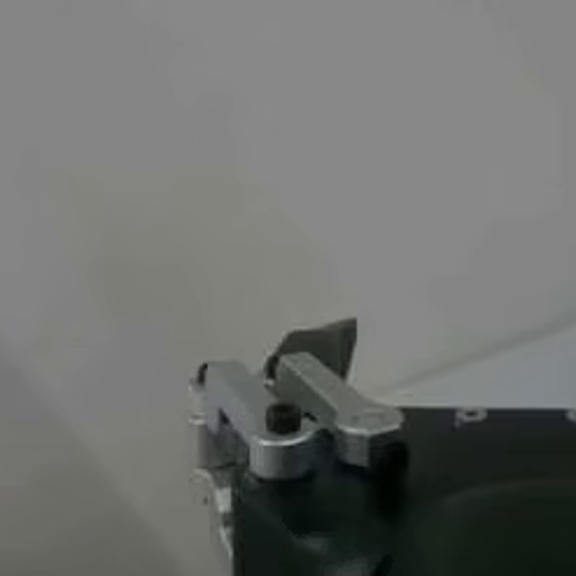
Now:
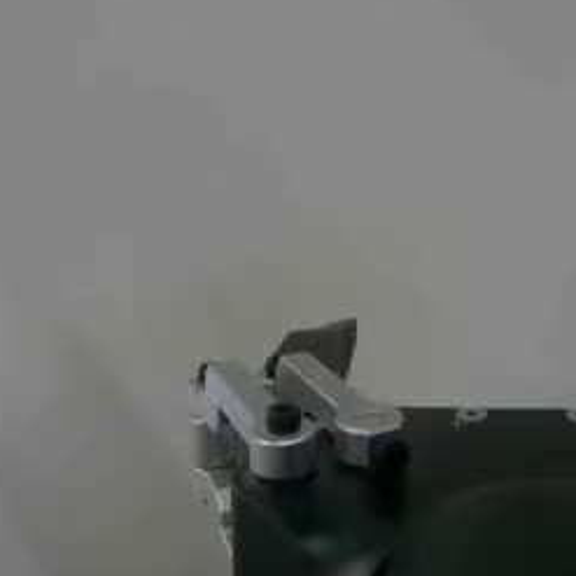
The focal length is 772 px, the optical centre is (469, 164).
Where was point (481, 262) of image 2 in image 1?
[384, 214]
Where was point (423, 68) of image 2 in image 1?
[322, 8]
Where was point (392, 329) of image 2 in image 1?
[290, 284]
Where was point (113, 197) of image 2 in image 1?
out of view
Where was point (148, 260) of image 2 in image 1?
[21, 208]
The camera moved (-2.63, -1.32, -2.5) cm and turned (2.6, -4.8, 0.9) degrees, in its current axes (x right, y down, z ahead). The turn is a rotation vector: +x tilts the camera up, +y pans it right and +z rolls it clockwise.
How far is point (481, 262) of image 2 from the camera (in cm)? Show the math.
Match in image 1: (384, 214)
Lens distortion: small
With the camera's turn undone = (384, 214) rotated by (-2.6, 4.8, -0.9) degrees = (450, 250)
Shift in x = 450 - 481 = -31 px
Pixels from centre = 450 - 469 = -19 px
Depth = (focal length × move right - pixels from centre × move ahead) / shift = (772 × (-2.63) - (-19) × (-2.5)) / (-31) = (-2030.36 - 47.5) / (-31) = -2077.86 / (-31) = 67.0 cm
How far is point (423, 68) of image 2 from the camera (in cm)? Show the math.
Match in image 1: (322, 8)
Lens distortion: small
With the camera's turn undone = (322, 8) rotated by (-2.6, 4.8, -0.9) degrees = (387, 48)
Shift in x = 387 - 423 = -36 px
Pixels from centre = 387 - 469 = -82 px
Depth = (focal length × move right - pixels from centre × move ahead) / shift = (772 × (-2.63) - (-82) × (-2.5)) / (-36) = (-2030.36 - 205) / (-36) = -2235.36 / (-36) = 62.1 cm
